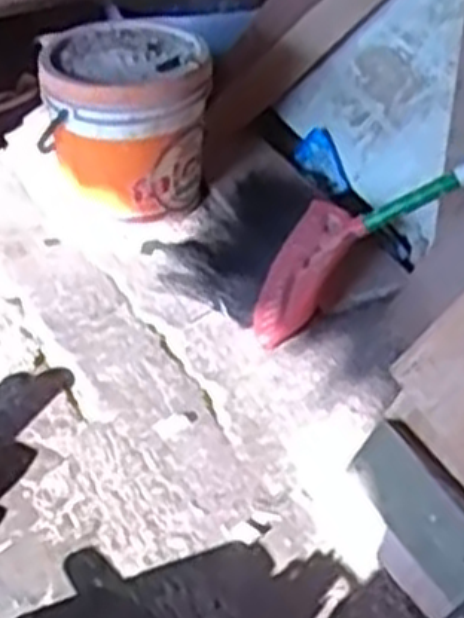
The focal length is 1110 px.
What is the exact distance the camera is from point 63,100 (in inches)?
48.44

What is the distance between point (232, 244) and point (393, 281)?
193mm

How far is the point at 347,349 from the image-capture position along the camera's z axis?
3.723ft

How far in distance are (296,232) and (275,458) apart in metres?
0.31

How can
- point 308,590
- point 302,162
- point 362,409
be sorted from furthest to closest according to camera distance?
point 302,162 > point 362,409 > point 308,590

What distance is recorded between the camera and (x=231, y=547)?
94.5 centimetres

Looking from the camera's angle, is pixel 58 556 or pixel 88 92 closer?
pixel 58 556

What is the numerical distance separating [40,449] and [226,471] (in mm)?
176

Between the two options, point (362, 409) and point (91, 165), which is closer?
point (362, 409)

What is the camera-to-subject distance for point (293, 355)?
114.0 centimetres

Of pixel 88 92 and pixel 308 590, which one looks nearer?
pixel 308 590

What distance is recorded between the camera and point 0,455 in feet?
3.37

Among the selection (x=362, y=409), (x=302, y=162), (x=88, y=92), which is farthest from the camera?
(x=302, y=162)

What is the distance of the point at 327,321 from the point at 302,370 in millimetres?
68

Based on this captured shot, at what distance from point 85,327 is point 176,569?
348 mm

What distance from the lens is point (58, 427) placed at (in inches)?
41.89

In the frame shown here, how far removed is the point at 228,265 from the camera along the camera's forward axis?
1.24 meters

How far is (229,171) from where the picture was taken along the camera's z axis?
4.620 feet

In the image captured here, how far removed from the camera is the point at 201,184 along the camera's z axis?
137.7cm

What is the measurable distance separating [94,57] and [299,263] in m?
0.35

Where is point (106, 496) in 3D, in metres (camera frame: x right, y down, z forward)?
(-0.112, 0.168, 0.988)

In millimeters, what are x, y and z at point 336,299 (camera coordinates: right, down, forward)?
(108, -11, 1184)

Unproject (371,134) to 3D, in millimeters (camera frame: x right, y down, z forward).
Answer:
(171, -217, 1399)
